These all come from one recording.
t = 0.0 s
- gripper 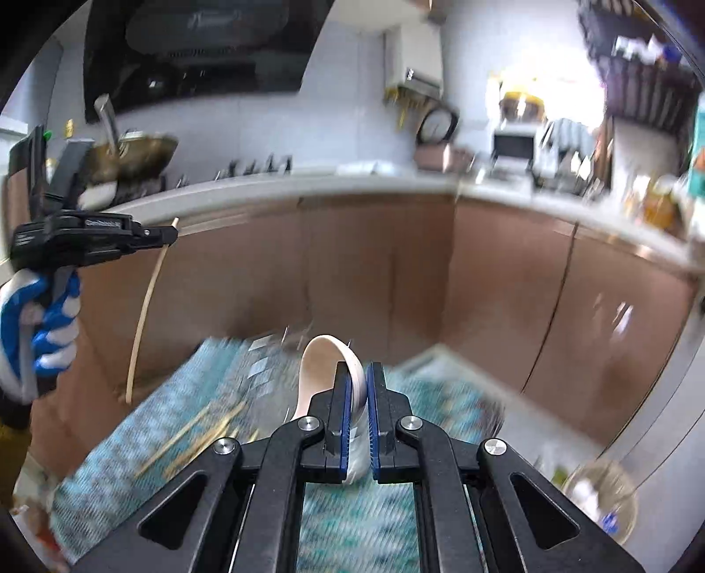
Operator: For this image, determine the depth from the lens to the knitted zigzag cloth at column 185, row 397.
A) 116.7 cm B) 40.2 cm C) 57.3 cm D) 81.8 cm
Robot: B
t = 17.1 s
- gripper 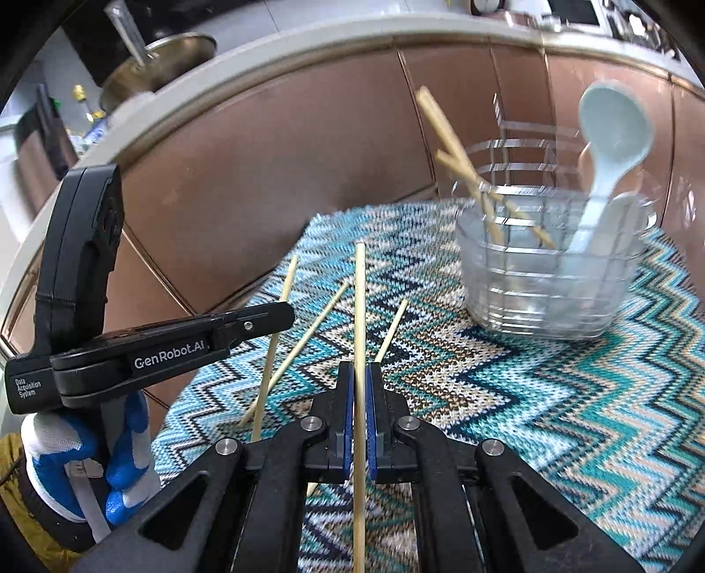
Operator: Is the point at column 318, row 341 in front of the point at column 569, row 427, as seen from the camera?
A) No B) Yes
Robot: A
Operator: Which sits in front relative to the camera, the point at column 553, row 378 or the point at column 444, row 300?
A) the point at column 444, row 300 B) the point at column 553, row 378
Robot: B
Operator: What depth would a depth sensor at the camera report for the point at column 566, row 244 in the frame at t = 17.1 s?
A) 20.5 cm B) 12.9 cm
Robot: B
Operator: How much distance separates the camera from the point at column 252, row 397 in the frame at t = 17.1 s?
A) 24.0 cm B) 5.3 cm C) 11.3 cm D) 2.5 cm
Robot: A
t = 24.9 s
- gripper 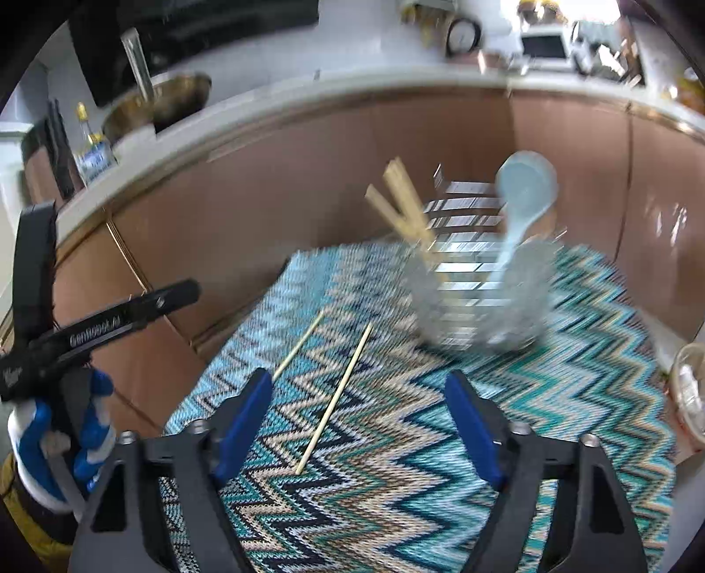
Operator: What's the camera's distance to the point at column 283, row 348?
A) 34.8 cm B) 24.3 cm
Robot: A
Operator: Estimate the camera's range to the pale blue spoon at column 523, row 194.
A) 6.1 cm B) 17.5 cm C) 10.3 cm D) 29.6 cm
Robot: B
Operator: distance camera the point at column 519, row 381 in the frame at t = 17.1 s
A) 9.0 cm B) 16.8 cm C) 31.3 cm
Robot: B
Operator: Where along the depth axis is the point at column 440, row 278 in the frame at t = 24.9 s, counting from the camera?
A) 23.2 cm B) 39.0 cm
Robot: A
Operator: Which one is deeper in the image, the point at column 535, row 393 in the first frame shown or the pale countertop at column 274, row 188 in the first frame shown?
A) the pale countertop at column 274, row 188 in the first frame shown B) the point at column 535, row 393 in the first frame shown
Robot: B
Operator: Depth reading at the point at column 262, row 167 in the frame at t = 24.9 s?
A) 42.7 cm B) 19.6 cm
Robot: A
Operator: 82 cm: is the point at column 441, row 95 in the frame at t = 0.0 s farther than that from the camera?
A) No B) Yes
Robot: B
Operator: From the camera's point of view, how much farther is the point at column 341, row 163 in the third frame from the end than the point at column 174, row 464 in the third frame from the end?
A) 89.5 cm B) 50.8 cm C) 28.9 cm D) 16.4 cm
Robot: A
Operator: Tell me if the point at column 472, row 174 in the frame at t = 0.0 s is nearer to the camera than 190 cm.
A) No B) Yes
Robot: B
